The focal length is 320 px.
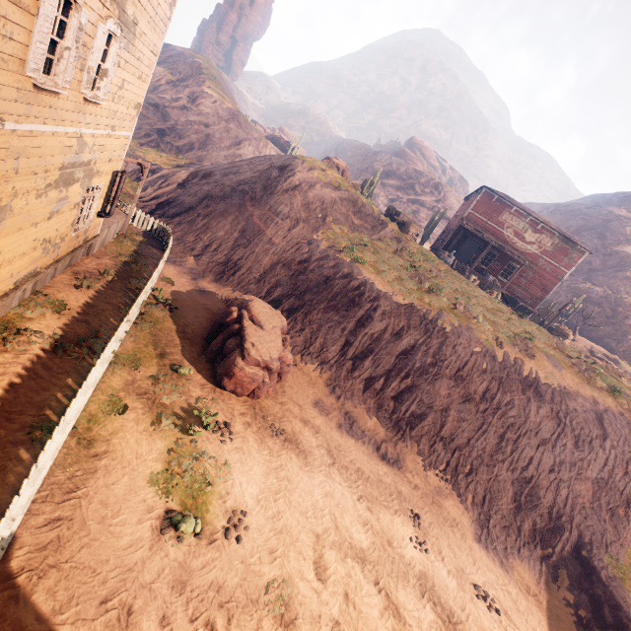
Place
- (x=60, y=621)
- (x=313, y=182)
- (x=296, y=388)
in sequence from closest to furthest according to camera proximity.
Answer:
(x=60, y=621), (x=296, y=388), (x=313, y=182)

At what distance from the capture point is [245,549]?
6.61 meters

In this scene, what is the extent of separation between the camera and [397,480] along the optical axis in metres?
11.4

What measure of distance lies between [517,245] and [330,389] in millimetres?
23654

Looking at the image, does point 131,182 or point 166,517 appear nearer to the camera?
point 166,517

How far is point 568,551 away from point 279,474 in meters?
11.4

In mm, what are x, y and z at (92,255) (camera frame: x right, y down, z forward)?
(-8991, -2402, 12703)

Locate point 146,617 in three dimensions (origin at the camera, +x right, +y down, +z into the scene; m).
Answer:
(-2.67, 4.77, 4.98)

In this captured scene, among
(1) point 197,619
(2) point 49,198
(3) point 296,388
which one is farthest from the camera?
(3) point 296,388

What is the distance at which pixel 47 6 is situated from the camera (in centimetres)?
485

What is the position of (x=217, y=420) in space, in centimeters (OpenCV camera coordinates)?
(-281, 301, 905)

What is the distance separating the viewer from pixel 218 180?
22.3 m

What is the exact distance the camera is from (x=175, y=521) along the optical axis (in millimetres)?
6246

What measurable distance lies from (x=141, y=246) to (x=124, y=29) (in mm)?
9816

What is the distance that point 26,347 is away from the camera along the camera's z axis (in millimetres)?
7684

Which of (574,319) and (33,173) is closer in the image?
(33,173)

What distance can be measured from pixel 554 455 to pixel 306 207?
1761 cm

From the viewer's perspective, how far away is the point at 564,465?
42.7 ft

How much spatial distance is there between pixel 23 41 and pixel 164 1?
631 cm

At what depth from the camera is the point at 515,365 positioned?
49.2 feet

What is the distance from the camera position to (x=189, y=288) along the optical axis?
48.7 feet

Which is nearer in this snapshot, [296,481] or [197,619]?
[197,619]

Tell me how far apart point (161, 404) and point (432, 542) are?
358 inches
